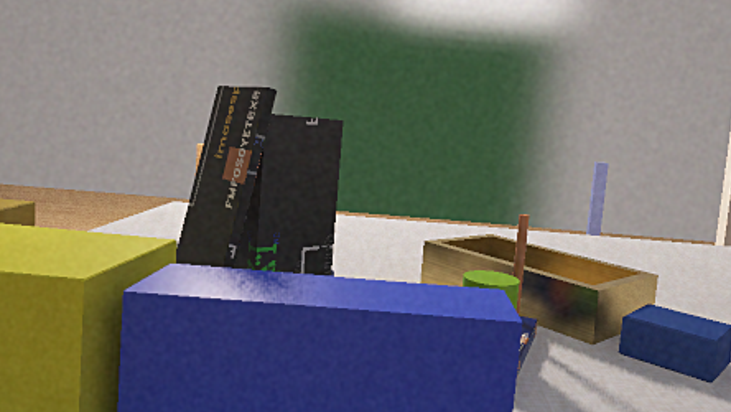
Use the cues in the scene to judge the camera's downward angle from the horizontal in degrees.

8

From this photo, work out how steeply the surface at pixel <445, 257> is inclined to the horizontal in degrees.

89

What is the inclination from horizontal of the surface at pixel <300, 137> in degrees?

90

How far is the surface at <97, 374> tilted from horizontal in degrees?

90

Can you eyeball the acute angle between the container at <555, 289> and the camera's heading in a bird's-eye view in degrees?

39

